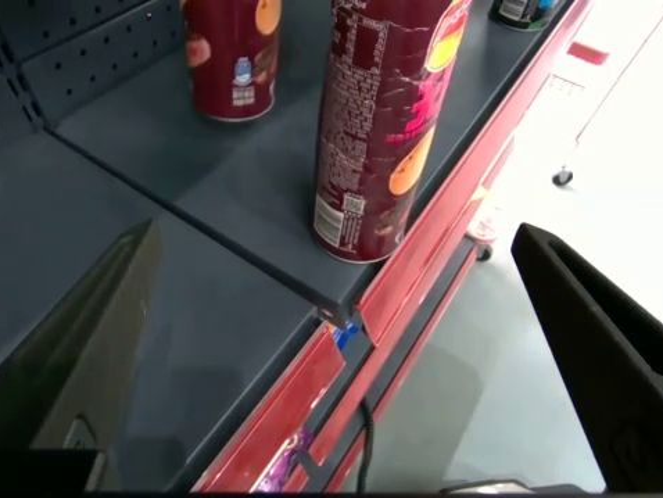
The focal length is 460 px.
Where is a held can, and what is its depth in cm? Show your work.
Pixel: (229, 57)
Edge pixels: (187, 61), (278, 61)
Size in the image = 278 - 187 = 91 px
Actual size ≈ 6.2 cm
Distance = focal length · actual size / size in the image = 460 · 6.2 / 91 = 31.3 cm
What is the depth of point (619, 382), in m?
0.09
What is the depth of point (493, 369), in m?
1.23
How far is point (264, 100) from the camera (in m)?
0.34
